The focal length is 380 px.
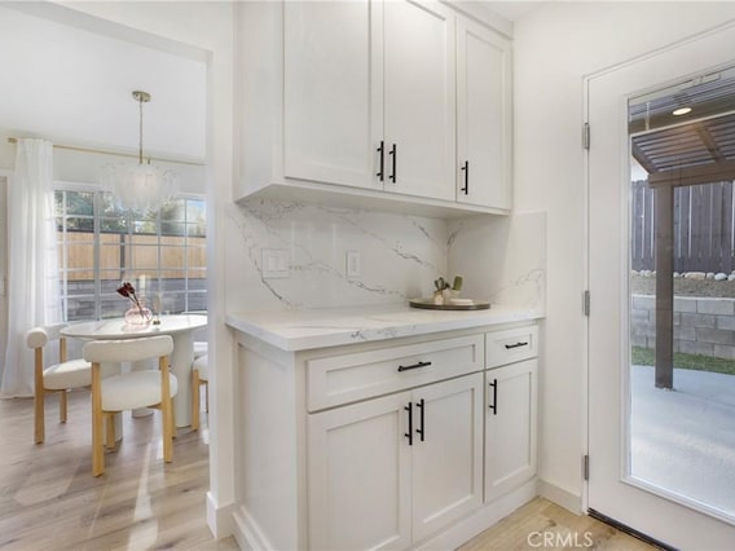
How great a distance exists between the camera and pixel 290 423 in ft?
3.75

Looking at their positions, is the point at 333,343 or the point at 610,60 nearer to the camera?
the point at 333,343

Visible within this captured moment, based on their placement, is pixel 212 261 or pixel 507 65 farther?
pixel 507 65

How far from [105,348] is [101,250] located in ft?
8.07

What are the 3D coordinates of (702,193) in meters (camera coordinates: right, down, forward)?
(1.32, -0.33, 1.51)

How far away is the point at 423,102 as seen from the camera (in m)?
1.68

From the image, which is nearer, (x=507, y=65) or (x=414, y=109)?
(x=414, y=109)

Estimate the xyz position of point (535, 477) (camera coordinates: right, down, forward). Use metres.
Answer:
(0.84, 1.02, 1.90)

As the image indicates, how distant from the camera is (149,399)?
7.28 feet

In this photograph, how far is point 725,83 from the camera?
1.42 metres

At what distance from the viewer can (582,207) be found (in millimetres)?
1763

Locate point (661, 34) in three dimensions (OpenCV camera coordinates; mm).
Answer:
(1186, -973, 1531)

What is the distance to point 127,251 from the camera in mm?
4099

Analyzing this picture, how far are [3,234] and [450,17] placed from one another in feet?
14.1

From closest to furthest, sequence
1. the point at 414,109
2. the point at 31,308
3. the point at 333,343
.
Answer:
the point at 333,343
the point at 414,109
the point at 31,308

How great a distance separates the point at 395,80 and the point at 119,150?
355 cm

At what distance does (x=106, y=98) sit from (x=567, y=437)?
3.78 meters

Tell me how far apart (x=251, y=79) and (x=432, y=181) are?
0.87m

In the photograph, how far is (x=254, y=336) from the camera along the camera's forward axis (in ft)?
4.58

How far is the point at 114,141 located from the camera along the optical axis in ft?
12.3

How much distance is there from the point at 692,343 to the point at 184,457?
2.72 metres

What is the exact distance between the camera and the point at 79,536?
1630mm

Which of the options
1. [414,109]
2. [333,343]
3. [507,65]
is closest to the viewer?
[333,343]
